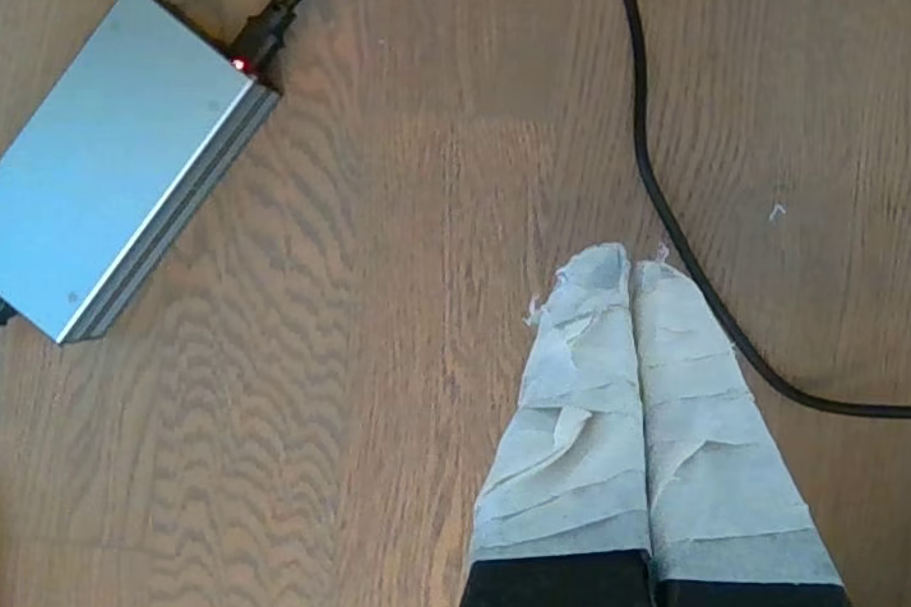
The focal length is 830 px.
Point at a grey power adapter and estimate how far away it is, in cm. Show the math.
Location: (153, 111)
Edge pixels: (9, 304), (205, 40)
Size in pixels = sqrt((205 - 9)**2 + (304 - 40)**2) = 329 px
Actual size ~ 21.0 cm
Depth = focal length * actual size / size in pixels = 830 * 21.0 / 329 = 53.0 cm
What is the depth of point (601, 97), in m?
0.553
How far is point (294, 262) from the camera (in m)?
0.567
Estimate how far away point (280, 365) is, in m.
0.573
